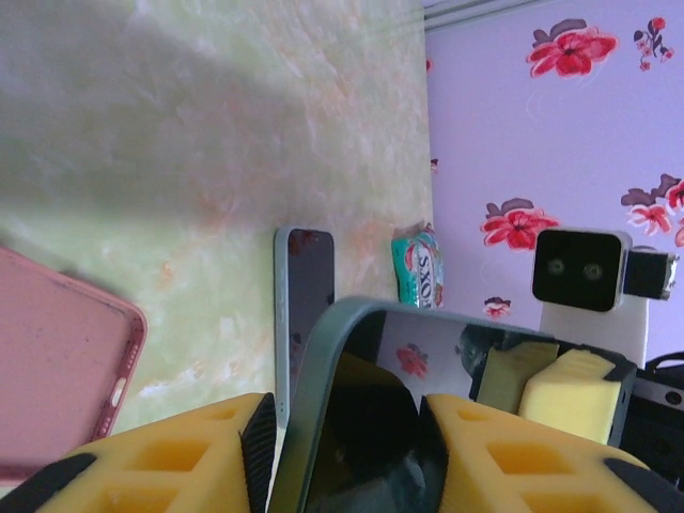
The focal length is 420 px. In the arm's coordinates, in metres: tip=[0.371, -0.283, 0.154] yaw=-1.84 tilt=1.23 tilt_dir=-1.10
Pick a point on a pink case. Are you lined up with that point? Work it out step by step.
Pink case: at (72, 339)
Where the gripper would land if it went straight down: (15, 361)
Offset right in the picture ≈ 0.020 m
Offset up in the picture ≈ 0.008 m
Picture right, in the arm's axes = (cos(yaw), sin(yaw)) = (cos(-1.84), sin(-1.84)) = (-0.266, -0.964)
Picture up, in the arm's axes = (-sin(yaw), cos(yaw)) = (0.964, -0.266)
Move = offset right × picture right + offset up × picture up = 0.020 × (-0.266, -0.964) + 0.008 × (0.964, -0.266) = (0.002, -0.021) m
Goal = tip + move = (0.371, -0.283) + (0.002, -0.021) = (0.373, -0.304) m
Distance to move = √(0.002² + (-0.021)²) = 0.021 m
Lined up (within 0.02 m)? 0.021 ≥ 0.02, so no
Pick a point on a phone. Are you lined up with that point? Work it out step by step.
Phone: at (302, 250)
Where the gripper would land if it went straight down: (15, 361)
Offset right in the picture ≈ 0.176 m
Offset up in the picture ≈ 0.073 m
Picture right, in the arm's axes = (cos(yaw), sin(yaw)) = (cos(-1.84), sin(-1.84)) = (-0.266, -0.964)
Picture up, in the arm's axes = (-sin(yaw), cos(yaw)) = (0.964, -0.266)
Move = offset right × picture right + offset up × picture up = 0.176 × (-0.266, -0.964) + 0.073 × (0.964, -0.266) = (0.024, -0.189) m
Goal = tip + move = (0.371, -0.283) + (0.024, -0.189) = (0.395, -0.472) m
Distance to move = √(0.024² + (-0.189)²) = 0.191 m
Lined up (within 0.02 m)? 0.191 ≥ 0.02, so no
